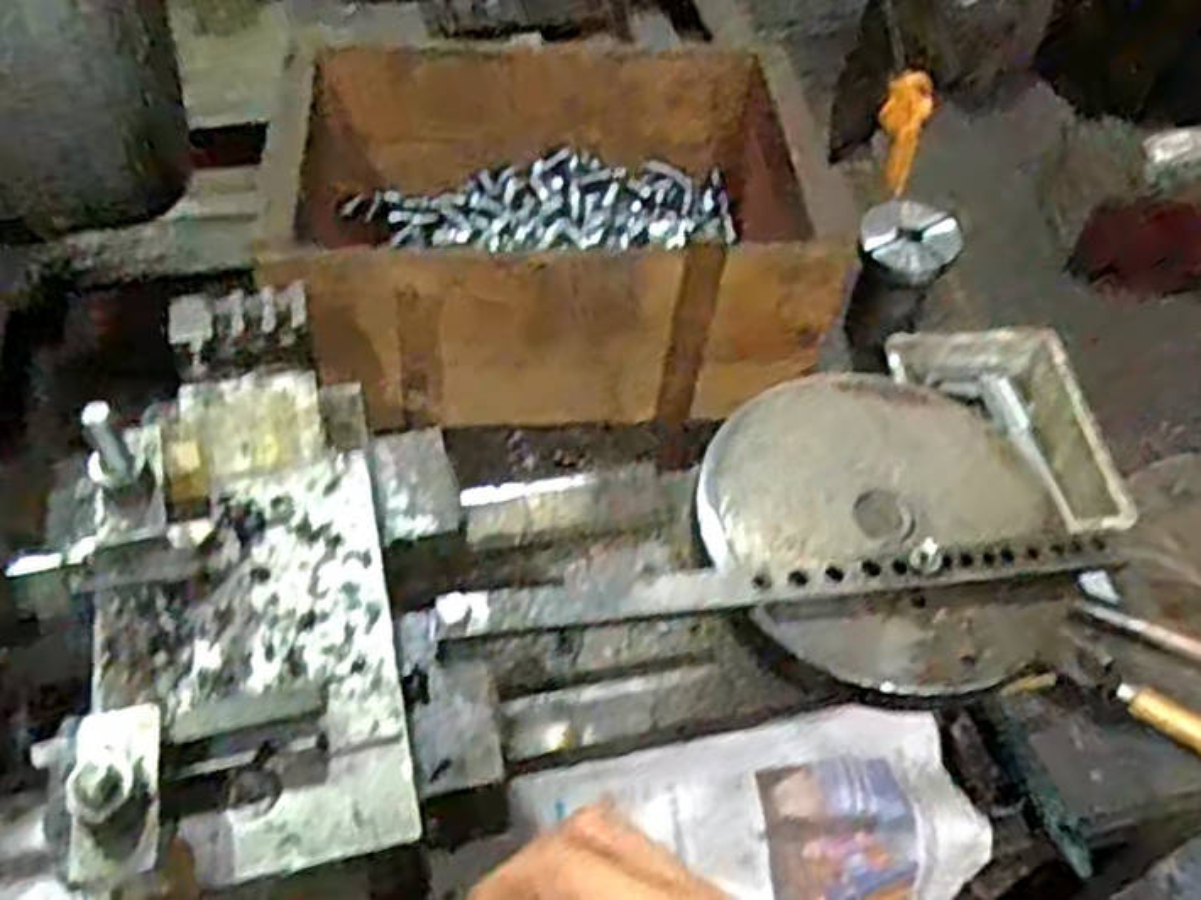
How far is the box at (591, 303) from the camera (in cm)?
75.6
